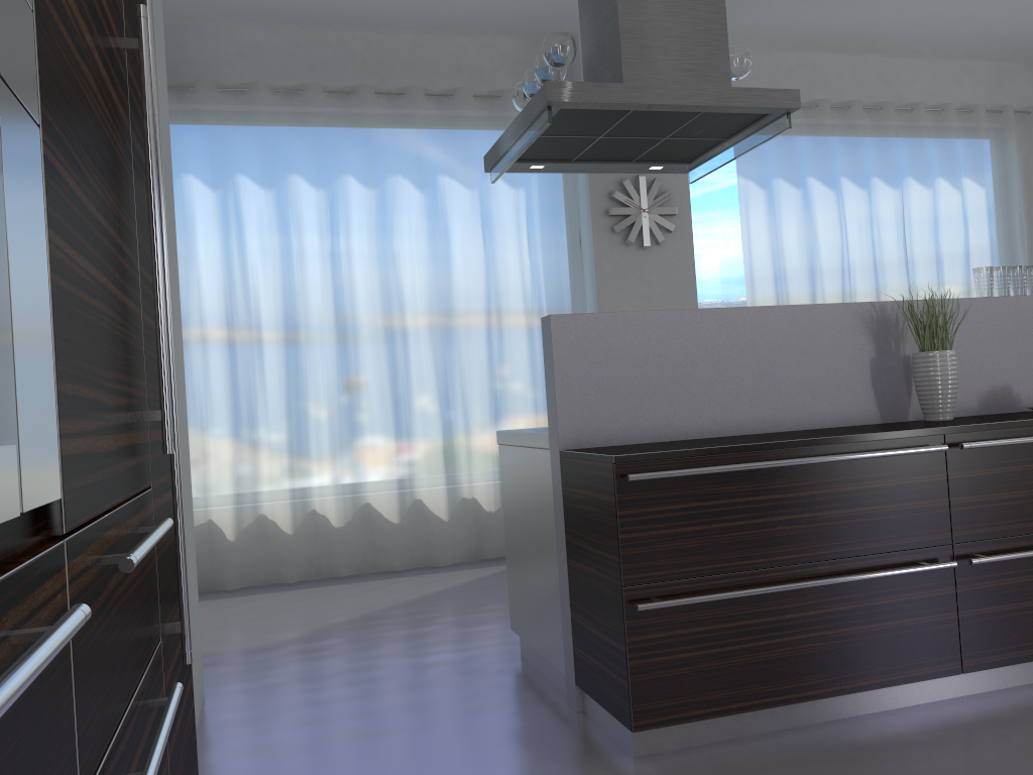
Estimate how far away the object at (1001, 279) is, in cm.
349.2
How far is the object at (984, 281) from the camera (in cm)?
347.0
